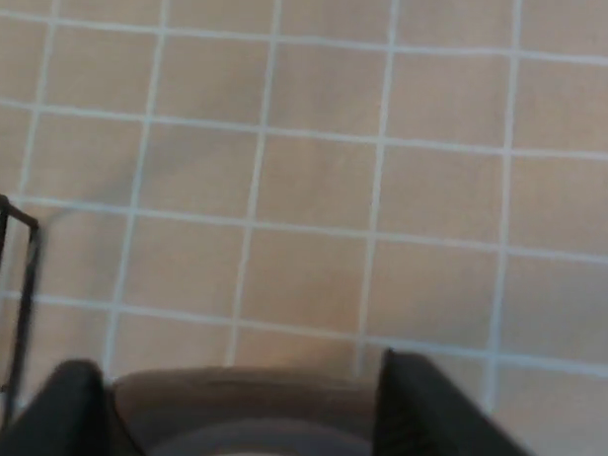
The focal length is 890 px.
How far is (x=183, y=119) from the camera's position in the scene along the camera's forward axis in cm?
36.0

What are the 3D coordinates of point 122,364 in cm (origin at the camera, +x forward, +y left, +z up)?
(34.0, 6.9, -5.3)

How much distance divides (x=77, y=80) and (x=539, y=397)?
0.714 feet

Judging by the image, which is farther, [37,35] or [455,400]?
[37,35]

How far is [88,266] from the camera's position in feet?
1.143

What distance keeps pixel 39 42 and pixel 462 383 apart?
0.218 m

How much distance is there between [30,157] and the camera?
0.358 metres

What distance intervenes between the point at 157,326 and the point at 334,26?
141mm

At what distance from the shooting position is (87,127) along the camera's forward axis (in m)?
0.360

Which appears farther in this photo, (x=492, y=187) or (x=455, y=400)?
(x=492, y=187)

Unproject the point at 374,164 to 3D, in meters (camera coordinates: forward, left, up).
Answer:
(0.354, -0.027, 0.025)

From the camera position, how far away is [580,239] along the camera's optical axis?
0.346 metres

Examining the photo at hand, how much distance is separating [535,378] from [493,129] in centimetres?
9.5

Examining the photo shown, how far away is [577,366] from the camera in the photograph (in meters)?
0.337

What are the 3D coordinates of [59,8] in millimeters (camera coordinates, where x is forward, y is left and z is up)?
(371, 104, 94)

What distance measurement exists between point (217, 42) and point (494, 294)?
14.8 centimetres

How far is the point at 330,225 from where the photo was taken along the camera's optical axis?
0.350m

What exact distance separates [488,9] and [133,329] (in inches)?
7.45

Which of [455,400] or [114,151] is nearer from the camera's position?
[455,400]

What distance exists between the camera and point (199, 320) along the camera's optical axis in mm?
343

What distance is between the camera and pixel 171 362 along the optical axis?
1.117ft
